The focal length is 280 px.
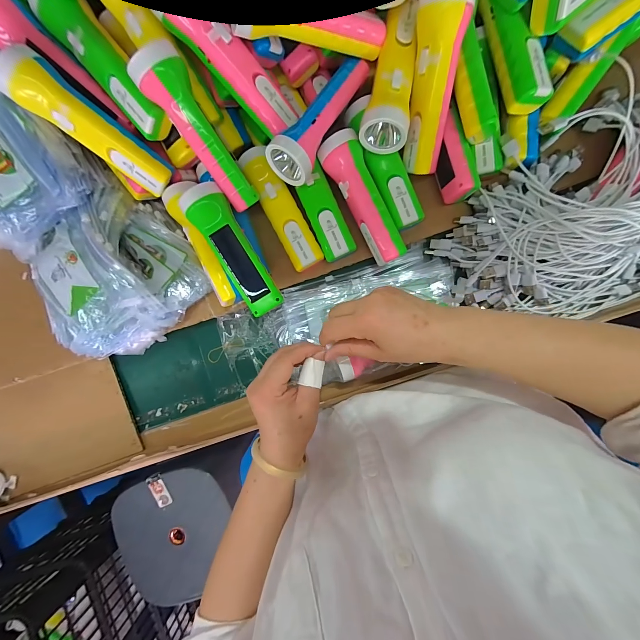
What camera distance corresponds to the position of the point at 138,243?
38.1 cm

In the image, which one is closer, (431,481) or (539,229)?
(431,481)

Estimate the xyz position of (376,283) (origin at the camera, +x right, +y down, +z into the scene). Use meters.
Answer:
(0.079, -0.051, 0.397)

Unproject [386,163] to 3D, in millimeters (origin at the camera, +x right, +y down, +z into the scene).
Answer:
(82, -194, 355)

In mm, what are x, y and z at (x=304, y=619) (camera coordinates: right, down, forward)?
(-11, 204, 194)

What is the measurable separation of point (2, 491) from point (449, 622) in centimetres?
66.1

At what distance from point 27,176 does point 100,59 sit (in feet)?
0.512

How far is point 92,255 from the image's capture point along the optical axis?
0.345m

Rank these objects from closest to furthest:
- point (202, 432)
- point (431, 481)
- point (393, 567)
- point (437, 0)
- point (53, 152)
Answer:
1. point (393, 567)
2. point (431, 481)
3. point (437, 0)
4. point (53, 152)
5. point (202, 432)

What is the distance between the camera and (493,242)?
0.347 meters

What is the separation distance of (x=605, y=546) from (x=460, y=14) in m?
0.431

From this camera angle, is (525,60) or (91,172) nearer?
(525,60)

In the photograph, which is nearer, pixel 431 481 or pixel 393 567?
pixel 393 567

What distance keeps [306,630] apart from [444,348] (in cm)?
22.9

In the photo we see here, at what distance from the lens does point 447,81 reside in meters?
0.304

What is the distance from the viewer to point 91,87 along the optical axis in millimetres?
316

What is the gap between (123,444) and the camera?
1.896ft

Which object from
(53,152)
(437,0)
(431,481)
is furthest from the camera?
(53,152)

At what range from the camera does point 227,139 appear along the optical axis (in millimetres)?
366

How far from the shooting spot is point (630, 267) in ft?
1.165

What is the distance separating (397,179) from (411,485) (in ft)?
1.083

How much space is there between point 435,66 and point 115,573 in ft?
4.074

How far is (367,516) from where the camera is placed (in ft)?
0.751
